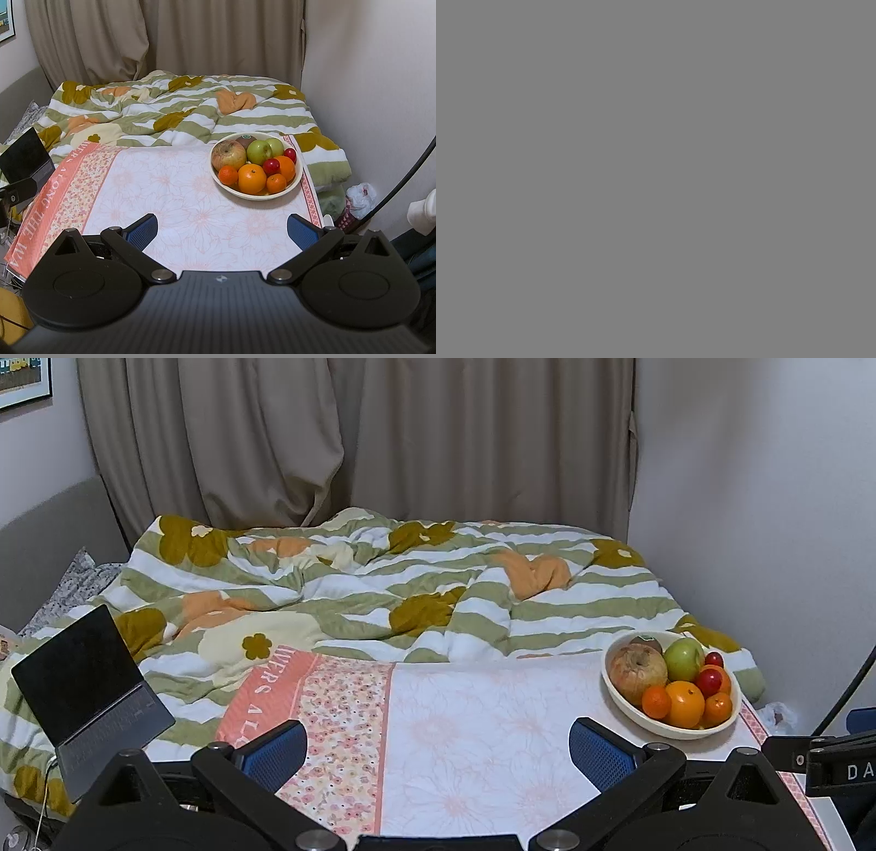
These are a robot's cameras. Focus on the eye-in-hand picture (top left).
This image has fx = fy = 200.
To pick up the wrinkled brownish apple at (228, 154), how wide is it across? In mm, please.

Close to 70 millimeters.

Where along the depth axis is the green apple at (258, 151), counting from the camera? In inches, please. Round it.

I'd estimate 15 inches.

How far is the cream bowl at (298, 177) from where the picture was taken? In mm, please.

I'd say 383 millimeters.

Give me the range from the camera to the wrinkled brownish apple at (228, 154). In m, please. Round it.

0.39 meters or so.

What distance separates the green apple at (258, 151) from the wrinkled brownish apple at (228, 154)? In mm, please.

About 60 millimeters apart.

